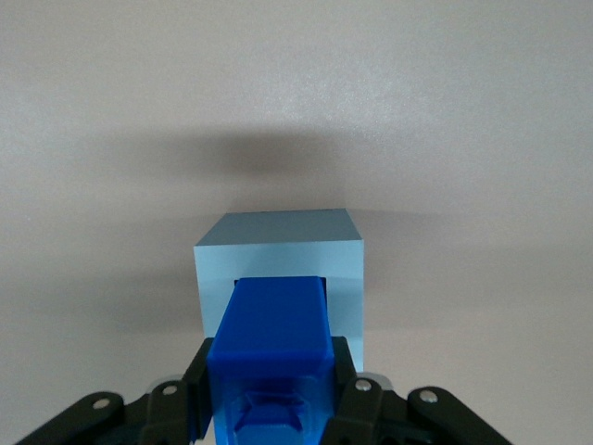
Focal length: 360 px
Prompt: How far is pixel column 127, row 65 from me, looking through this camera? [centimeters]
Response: 24.3 cm

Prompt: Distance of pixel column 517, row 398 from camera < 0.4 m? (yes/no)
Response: yes

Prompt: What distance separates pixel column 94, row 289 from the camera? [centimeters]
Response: 28.3 cm

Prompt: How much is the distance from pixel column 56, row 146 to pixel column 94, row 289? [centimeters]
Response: 11.3 cm

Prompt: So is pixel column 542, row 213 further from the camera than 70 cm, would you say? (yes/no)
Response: no

